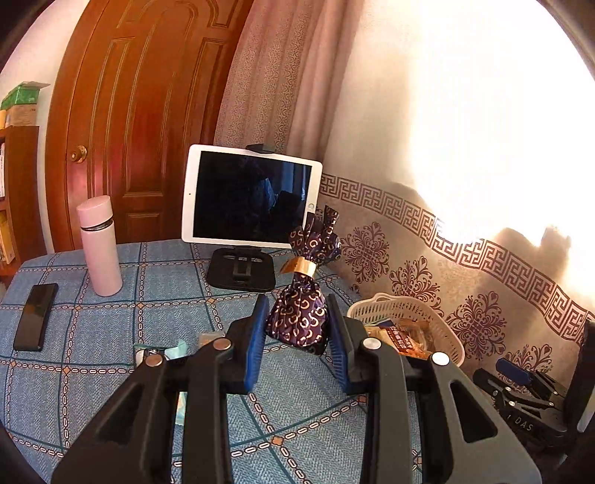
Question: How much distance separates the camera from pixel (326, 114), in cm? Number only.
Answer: 46.2

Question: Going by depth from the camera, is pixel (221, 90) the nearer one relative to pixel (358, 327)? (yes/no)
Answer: No.

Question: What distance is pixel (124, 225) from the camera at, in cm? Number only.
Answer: 76.2

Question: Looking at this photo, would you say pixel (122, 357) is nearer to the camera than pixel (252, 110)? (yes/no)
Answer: Yes.

